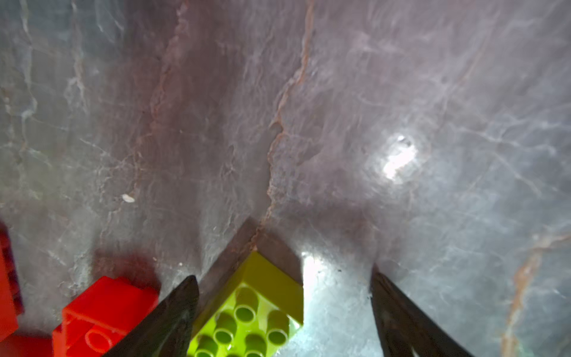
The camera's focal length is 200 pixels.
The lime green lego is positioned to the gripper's left.
